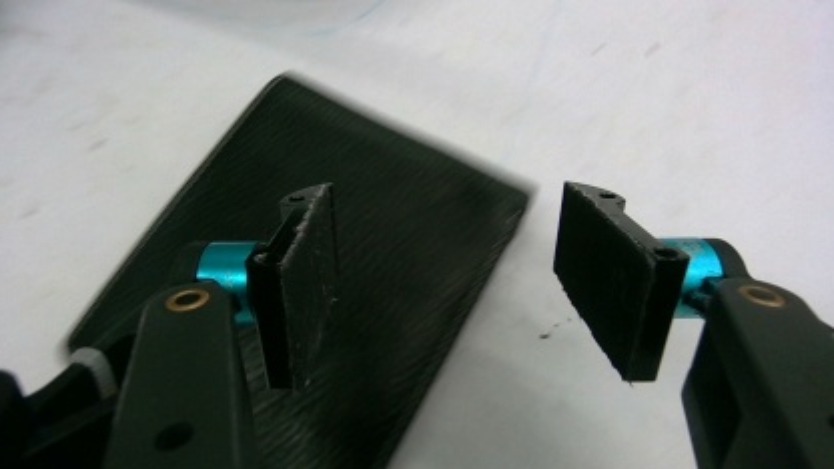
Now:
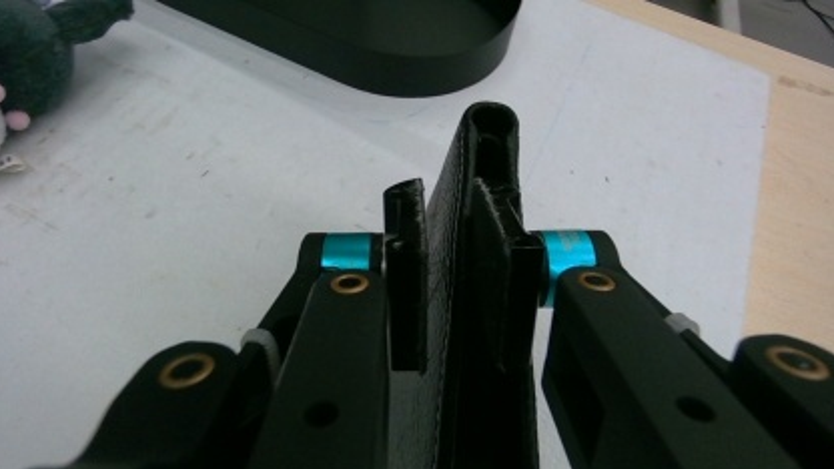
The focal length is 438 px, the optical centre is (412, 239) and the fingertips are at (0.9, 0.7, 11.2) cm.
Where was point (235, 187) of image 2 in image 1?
[137, 155]
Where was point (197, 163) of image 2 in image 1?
[87, 133]
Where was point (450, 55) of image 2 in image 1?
out of view
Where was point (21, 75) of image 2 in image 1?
out of view
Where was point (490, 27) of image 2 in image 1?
out of view
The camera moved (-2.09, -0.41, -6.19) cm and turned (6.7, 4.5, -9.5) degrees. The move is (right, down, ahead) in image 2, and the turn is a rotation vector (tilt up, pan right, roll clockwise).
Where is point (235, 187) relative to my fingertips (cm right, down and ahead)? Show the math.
In image 1: (137, 155)
Lens distortion: small
Without the rotation = (137, 155) rotated by (-6.7, -4.5, 9.5) degrees = (108, 156)
Shift in x = 108 - 235 = -127 px
Pixels from centre = 108 - 412 = -304 px
Depth = (focal length * move right - pixels from centre * move ahead) / shift = (438 * (-2.09) - (-304) * (-6.19)) / (-127) = (-915.42 - 1881.76) / (-127) = -2797.18 / (-127) = 22.0 cm
Right of the camera = (x - centre x) * depth / focal length = (235 - 412) * 22.0 / 438 = -8.9 cm
Down from the camera = (y - centre y) * depth / focal length = (187 - 239) * 22.0 / 438 = -2.6 cm
Offset = (right, down, depth) - fingertips = (-8.9, -2.6, 22.0) - (0.9, 0.7, 11.2) = (-9.8, -3.3, 10.8) cm
Between the fingers? no
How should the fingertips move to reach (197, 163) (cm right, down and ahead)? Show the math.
In image 1: (87, 133)
Lens distortion: small
Without the rotation = (87, 133) rotated by (-6.7, -4.5, 9.5) degrees = (60, 125)
Shift in x = 60 - 197 = -137 px
Pixels from centre = 60 - 412 = -352 px
Depth = (focal length * move right - pixels from centre * move ahead) / shift = (438 * (-2.09) - (-352) * (-6.19)) / (-137) = (-915.42 - 2178.88) / (-137) = -3094.3 / (-137) = 22.6 cm
Right of the camera = (x - centre x) * depth / focal length = (197 - 412) * 22.6 / 438 = -11.1 cm
Down from the camera = (y - centre y) * depth / focal length = (163 - 239) * 22.6 / 438 = -3.9 cm
Offset = (right, down, depth) - fingertips = (-11.1, -3.9, 22.6) - (0.9, 0.7, 11.2) = (-12.0, -4.6, 11.4) cm
Between the fingers? no
